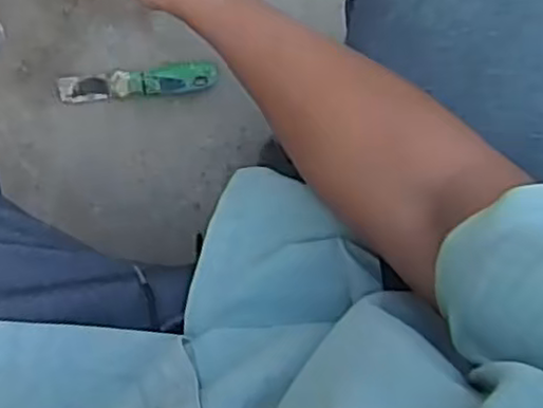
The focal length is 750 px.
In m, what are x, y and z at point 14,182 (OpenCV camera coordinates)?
(-0.275, -0.023, 0.788)

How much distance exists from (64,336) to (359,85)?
257mm

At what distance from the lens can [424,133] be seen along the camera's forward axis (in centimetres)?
40.2

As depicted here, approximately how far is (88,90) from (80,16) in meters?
0.077

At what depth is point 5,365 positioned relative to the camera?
494 millimetres

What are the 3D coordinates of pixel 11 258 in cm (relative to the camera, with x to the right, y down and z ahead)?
(-18.4, 3.9, 52.2)

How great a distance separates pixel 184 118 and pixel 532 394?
0.604 meters

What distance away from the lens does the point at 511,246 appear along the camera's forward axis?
0.333 metres

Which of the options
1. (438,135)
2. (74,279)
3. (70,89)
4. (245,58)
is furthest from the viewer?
(70,89)

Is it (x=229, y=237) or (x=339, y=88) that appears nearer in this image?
(x=339, y=88)

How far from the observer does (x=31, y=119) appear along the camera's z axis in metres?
0.781

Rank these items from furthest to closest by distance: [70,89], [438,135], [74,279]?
1. [70,89]
2. [74,279]
3. [438,135]

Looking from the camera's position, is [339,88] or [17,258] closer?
[339,88]

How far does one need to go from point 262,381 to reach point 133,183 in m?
0.468

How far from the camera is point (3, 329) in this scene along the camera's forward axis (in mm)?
496

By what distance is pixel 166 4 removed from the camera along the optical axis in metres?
0.528

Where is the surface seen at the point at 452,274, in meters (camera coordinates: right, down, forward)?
(0.083, 0.032, 0.355)

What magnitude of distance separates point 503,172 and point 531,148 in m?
0.111

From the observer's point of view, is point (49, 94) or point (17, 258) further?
point (49, 94)

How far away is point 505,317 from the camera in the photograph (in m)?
0.314

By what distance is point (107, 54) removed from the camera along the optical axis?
78.8 centimetres

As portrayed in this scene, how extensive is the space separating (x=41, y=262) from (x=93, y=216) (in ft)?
0.888

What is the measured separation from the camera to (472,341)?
1.097 ft
